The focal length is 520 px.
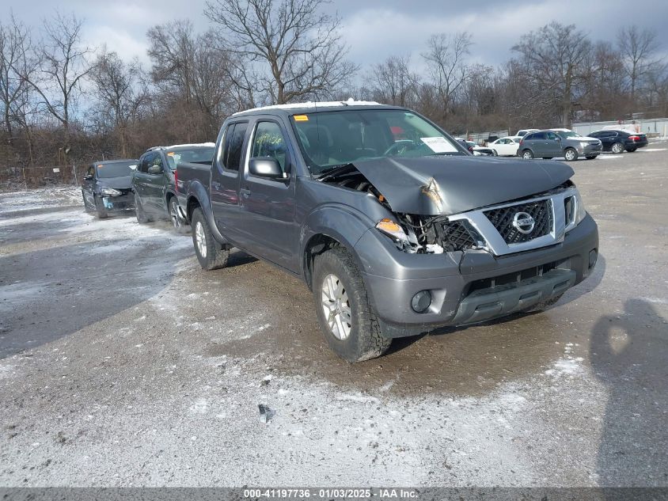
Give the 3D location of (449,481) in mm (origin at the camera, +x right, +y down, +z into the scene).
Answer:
(556, 1116, 2517)

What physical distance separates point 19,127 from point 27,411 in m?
37.8

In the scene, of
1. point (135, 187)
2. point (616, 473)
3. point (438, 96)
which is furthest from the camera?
point (438, 96)

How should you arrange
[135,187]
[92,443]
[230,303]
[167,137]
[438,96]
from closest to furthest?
[92,443] < [230,303] < [135,187] < [167,137] < [438,96]

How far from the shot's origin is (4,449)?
301 cm

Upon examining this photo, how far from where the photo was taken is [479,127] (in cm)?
6630

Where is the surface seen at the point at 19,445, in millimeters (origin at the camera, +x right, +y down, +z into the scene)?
(-1839, 1143, 3048)

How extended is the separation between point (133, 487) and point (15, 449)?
0.93m

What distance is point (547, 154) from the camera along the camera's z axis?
28.3 meters

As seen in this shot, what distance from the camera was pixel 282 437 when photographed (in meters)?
2.97

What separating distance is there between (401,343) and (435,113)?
66186 mm

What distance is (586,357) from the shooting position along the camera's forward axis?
3.71 meters

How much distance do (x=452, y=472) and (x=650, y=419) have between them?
1209 millimetres

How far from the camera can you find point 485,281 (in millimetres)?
3310

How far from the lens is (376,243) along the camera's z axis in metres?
3.26

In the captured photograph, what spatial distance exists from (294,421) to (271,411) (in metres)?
0.20

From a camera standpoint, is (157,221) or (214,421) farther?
(157,221)

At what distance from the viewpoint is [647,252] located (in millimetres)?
6396

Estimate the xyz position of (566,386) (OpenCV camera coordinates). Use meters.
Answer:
(1.48, 0.87, 3.32)

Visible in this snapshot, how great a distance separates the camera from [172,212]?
33.2ft

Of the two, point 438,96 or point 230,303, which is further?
point 438,96

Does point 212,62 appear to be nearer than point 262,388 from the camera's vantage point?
No

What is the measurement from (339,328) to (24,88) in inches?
1620
